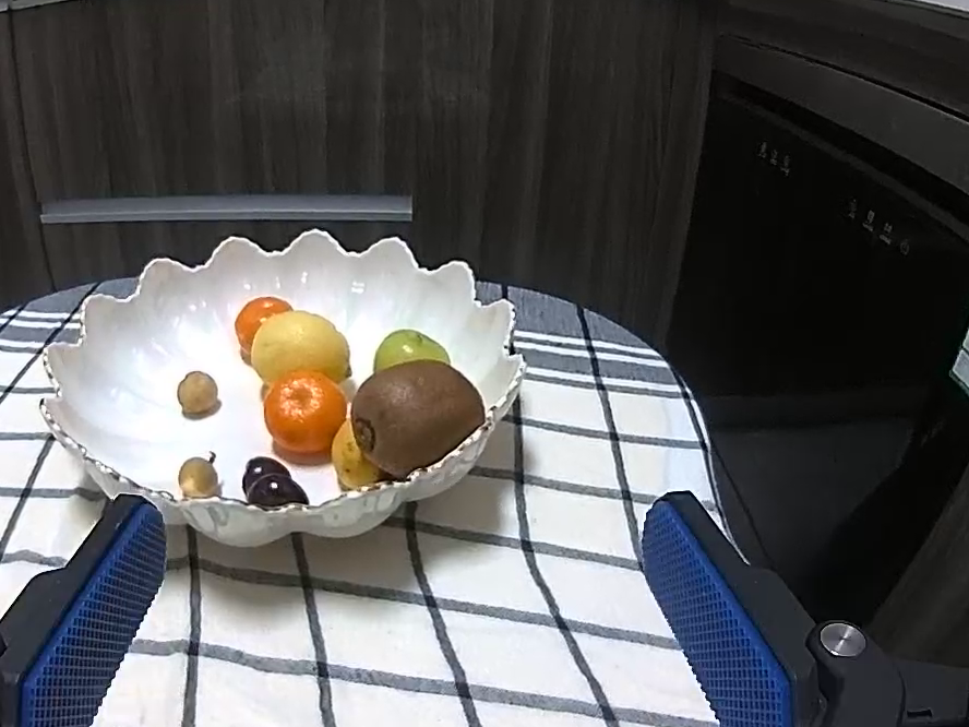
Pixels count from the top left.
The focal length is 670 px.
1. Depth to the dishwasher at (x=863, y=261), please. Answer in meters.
0.496 meters
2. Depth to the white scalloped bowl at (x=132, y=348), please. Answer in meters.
0.437 meters
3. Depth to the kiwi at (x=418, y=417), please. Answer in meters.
0.302 meters
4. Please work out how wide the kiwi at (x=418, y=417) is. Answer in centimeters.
6.0 centimeters
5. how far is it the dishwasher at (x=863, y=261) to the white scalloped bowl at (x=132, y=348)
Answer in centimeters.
60.2 centimeters
